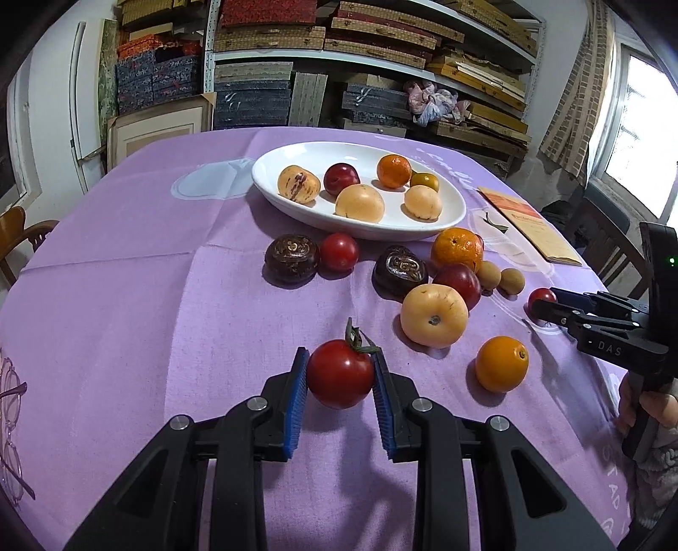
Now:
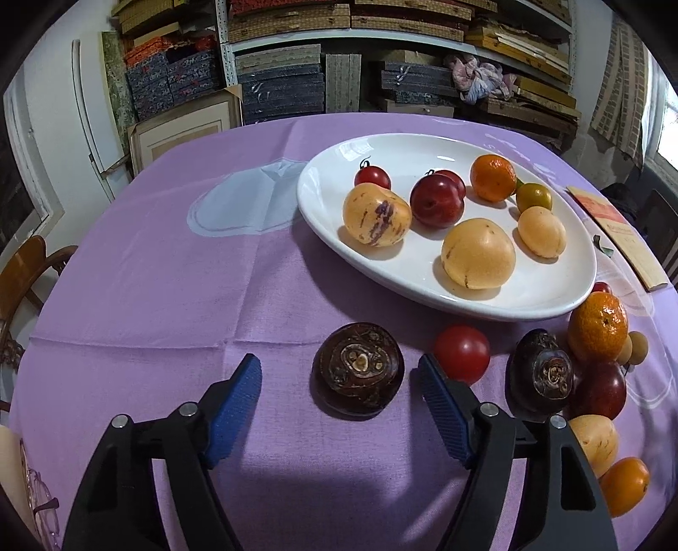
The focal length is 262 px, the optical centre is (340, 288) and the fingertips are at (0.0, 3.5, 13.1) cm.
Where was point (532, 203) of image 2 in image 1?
[419, 184]
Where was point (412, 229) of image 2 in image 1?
[322, 196]
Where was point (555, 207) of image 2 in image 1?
[443, 190]
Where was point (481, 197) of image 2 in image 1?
[387, 186]
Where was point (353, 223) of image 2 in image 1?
[282, 185]
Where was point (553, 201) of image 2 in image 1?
[440, 185]
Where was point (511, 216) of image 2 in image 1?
[405, 196]
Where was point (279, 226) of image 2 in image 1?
[237, 195]
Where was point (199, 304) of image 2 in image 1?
[180, 233]
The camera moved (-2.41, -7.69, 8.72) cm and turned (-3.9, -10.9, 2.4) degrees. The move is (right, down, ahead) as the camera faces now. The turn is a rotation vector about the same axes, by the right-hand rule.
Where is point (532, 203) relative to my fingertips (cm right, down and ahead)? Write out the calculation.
In image 1: (419, 184)
Lens distortion: too large to triangulate
Depth by eye ≈ 17.6 cm
Right of the camera ≈ 17.0 cm
Down from the camera ≈ -7.5 cm
Offset = (right, down, depth) - fingertips = (17.0, -7.5, 17.6) - (0.0, 3.5, 13.1) = (17.0, -11.0, 4.5) cm
Would closing now pinch that exact spot? no
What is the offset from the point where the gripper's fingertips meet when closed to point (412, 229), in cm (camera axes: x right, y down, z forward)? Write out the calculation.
In image 1: (322, 196)
Lens distortion: small
With the camera's turn undone = (322, 196) rotated by (3.9, 10.9, -2.4) degrees = (368, 175)
Parallax in y = 175 - 229 = -54 px
Pixels from centre = 175 - 288 = -113 px
Depth = (focal length * move down - pixels from centre * move ahead) / parallax = (262 * (-7.69) - (-113) * 8.72) / (-54) = (-2014.78 - (-985.36)) / (-54) = -1029.42 / (-54) = 19.1 cm
Right of the camera ≈ 5.5 cm
Down from the camera ≈ -4.5 cm
Offset = (right, down, depth) - fingertips = (5.5, -4.5, 19.1) - (0.0, 3.5, 13.1) = (5.5, -8.0, 6.0) cm
Would closing now pinch that exact spot? no
